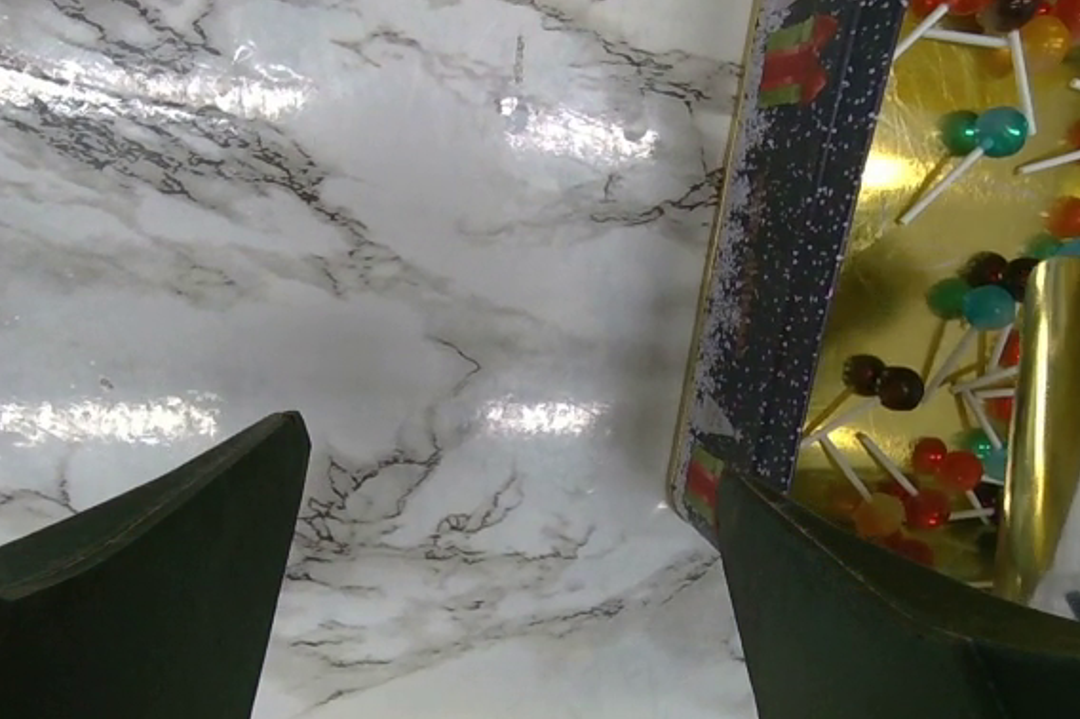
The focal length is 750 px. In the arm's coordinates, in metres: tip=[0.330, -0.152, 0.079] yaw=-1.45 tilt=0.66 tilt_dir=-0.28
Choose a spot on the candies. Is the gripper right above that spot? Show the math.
Candies: pixel (999, 132)
Spot straight below the gripper: (450, 406)
Offset right in the picture ≈ 0.156 m
Offset up in the picture ≈ 0.074 m
Picture right, in the arm's axes = (cos(yaw), sin(yaw)) = (cos(-1.45), sin(-1.45)) = (0.121, -0.993)
Picture up, in the arm's axes = (-sin(yaw), cos(yaw)) = (0.993, 0.121)
Move = offset right * picture right + offset up * picture up = 0.156 * (0.121, -0.993) + 0.074 * (0.993, 0.121) = (0.092, -0.146) m
Target = tip + move = (0.330, -0.152) + (0.092, -0.146) = (0.422, -0.298) m
Distance to move = sqrt(0.092^2 + (-0.146)^2) = 0.173 m
Lined up (within 0.02 m)? 0.173 >= 0.02, so no
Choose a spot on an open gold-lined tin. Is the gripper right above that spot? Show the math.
Open gold-lined tin: pixel (809, 217)
Spot straight below the gripper: (450, 406)
Offset right in the picture ≈ 0.076 m
Offset up in the picture ≈ 0.052 m
Picture right, in the arm's axes = (cos(yaw), sin(yaw)) = (cos(-1.45), sin(-1.45)) = (0.121, -0.993)
Picture up, in the arm's axes = (-sin(yaw), cos(yaw)) = (0.993, 0.121)
Move = offset right * picture right + offset up * picture up = 0.076 * (0.121, -0.993) + 0.052 * (0.993, 0.121) = (0.061, -0.069) m
Target = tip + move = (0.330, -0.152) + (0.061, -0.069) = (0.391, -0.221) m
Distance to move = sqrt(0.061^2 + (-0.069)^2) = 0.092 m
Lined up (within 0.02 m)? 0.092 >= 0.02, so no
